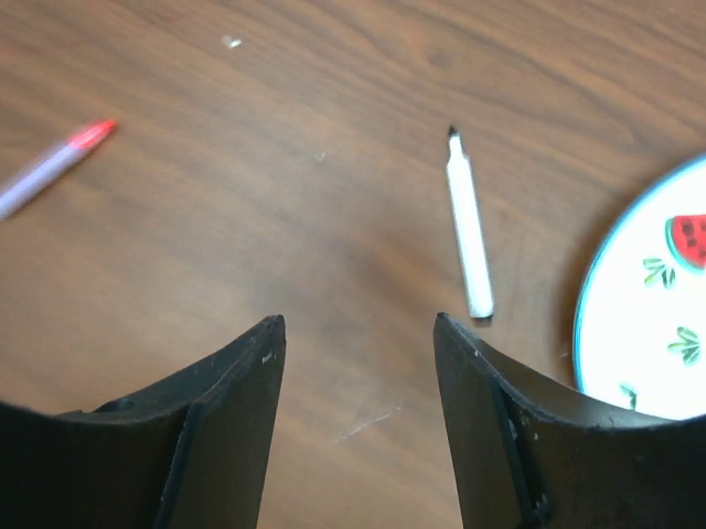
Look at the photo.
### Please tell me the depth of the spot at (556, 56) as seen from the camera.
234 millimeters

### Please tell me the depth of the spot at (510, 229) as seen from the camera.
243 millimeters

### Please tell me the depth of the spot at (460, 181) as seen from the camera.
240 millimeters

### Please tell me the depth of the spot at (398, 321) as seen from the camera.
252 millimeters

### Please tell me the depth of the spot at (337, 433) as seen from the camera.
260 millimeters

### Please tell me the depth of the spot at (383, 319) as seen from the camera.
253 millimeters

